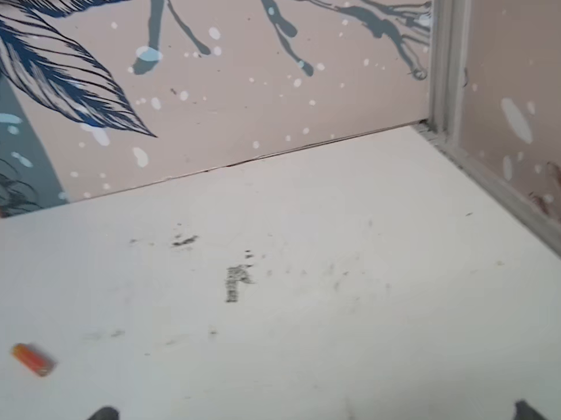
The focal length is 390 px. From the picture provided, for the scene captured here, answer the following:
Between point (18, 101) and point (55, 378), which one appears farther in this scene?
point (18, 101)

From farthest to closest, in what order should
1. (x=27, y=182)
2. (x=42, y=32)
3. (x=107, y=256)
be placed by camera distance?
(x=27, y=182) → (x=42, y=32) → (x=107, y=256)

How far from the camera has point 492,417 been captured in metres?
0.235

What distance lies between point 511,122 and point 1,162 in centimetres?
65.9

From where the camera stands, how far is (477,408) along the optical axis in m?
0.241

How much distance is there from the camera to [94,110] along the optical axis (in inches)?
21.13

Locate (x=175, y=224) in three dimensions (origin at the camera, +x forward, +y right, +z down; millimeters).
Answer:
(464, -118, 16)

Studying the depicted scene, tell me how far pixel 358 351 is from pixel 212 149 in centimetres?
38.1

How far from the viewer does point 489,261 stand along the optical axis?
33.4cm

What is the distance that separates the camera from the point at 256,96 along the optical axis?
21.92 inches

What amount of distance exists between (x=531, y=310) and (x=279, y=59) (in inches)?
16.35

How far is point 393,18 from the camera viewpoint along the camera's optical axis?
524 mm

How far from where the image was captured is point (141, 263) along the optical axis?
41.6cm

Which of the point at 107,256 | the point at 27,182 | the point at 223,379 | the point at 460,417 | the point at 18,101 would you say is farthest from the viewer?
the point at 27,182

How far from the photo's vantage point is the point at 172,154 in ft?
1.900

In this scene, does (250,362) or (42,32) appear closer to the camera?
(250,362)

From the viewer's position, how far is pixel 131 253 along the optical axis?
1.419ft

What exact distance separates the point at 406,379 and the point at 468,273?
11.5cm

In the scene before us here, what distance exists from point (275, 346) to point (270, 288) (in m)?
0.059

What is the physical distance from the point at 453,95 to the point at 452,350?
40.4 centimetres

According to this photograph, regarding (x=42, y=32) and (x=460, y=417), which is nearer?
(x=460, y=417)

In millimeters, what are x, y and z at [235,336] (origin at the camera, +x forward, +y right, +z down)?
(322, -35, 97)

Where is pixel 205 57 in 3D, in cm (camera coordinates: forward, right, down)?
(52.4, -9.7, -18.9)
